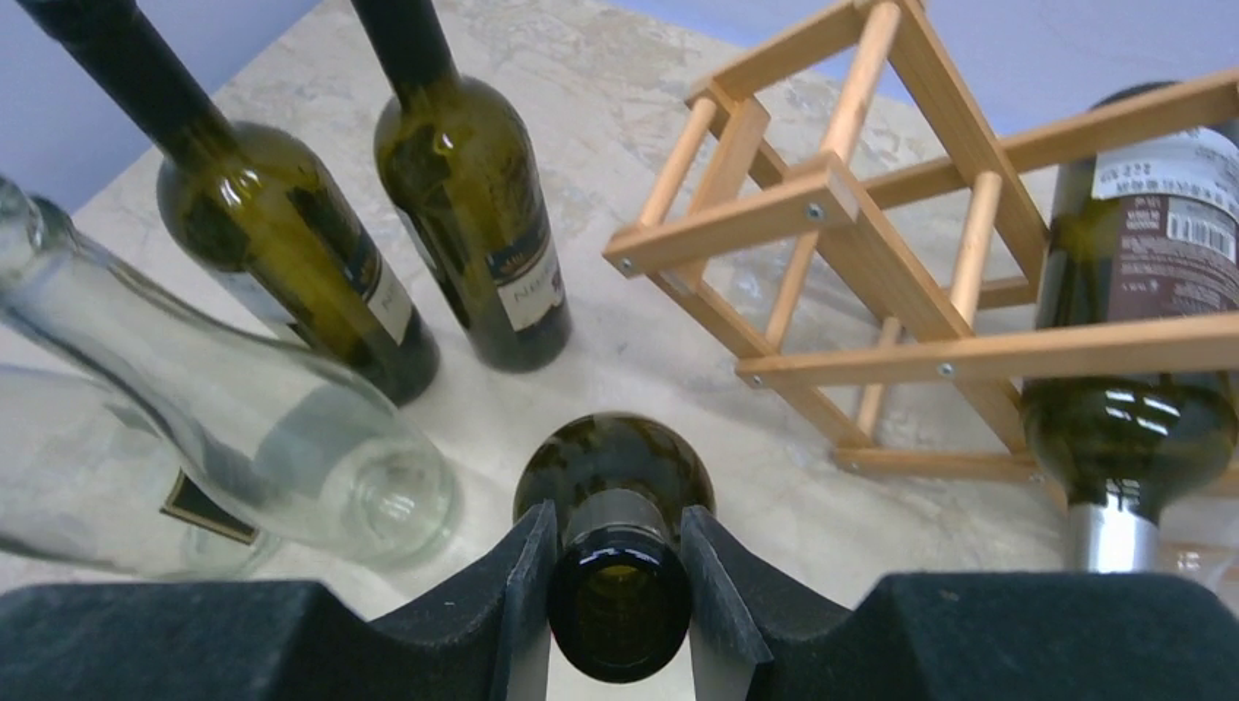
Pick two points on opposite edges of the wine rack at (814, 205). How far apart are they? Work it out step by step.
Real size ≈ 22.0 cm
Opposite edges: (883, 475), (966, 86)
Size in pixels = √((966 - 883)² + (475 - 86)²) = 398 px
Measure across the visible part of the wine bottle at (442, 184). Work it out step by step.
Real size ≈ 6.9 cm
Opposite edges: (391, 198), (534, 162)
Size in pixels = √((534 - 391)² + (198 - 162)²) = 147 px
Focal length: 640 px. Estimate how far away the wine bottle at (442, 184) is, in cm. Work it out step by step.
Distance = focal length · real size / size in pixels = 640 · 6.9 / 147 = 30.0 cm
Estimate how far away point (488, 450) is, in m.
0.430
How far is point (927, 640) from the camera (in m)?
0.032
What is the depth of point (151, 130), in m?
0.240
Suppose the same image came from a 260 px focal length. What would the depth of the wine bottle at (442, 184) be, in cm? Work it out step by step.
Distance = focal length · real size / size in pixels = 260 · 6.9 / 147 = 12.2 cm
